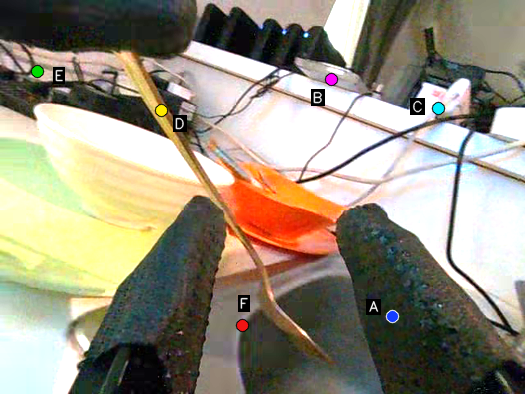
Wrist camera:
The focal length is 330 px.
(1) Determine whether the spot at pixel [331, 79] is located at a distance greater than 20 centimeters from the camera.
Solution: yes
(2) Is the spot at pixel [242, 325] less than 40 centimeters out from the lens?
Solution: yes
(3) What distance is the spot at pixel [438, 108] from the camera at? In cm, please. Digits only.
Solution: 49.8
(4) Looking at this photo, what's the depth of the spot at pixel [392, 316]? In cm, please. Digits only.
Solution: 6.9
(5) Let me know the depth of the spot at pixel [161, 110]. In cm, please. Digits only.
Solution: 10.9
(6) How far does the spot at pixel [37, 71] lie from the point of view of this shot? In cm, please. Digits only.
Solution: 65.6
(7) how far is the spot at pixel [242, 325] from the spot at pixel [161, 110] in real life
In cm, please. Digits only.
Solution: 16.8
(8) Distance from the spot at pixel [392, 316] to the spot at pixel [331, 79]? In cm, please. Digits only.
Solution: 54.8
